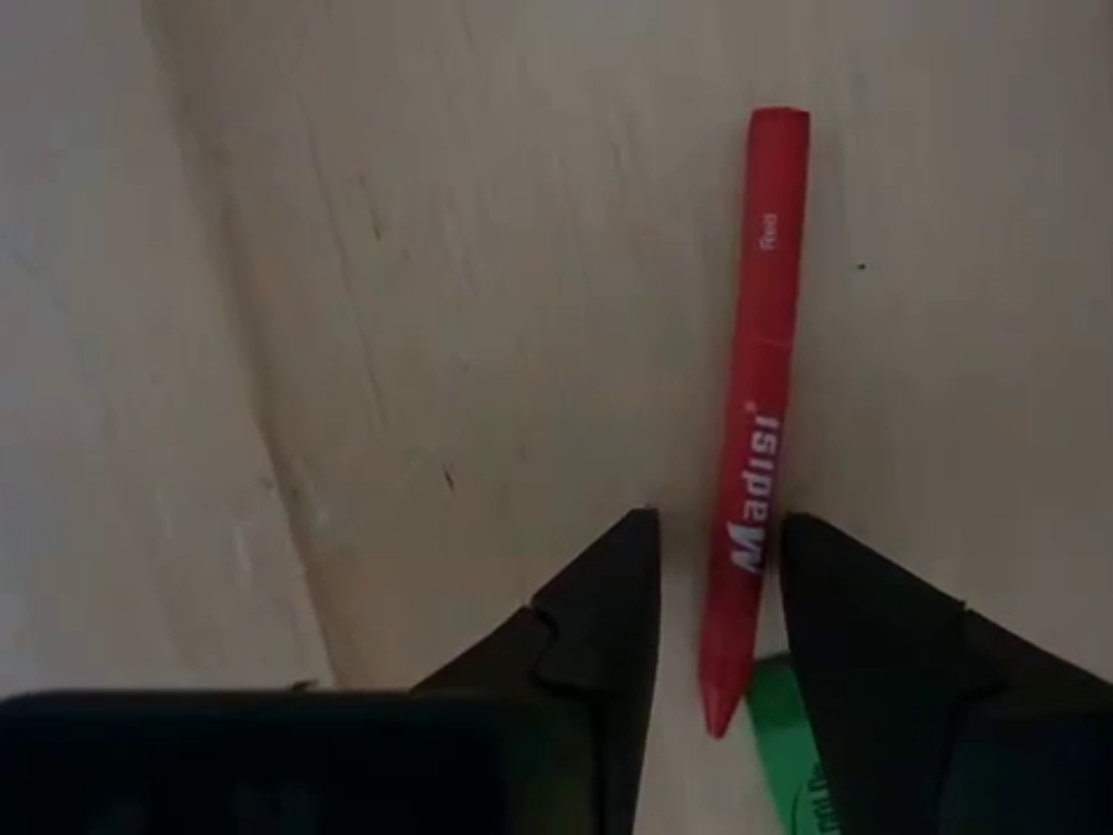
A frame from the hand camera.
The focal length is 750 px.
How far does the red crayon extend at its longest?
90 mm
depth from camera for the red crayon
97 mm
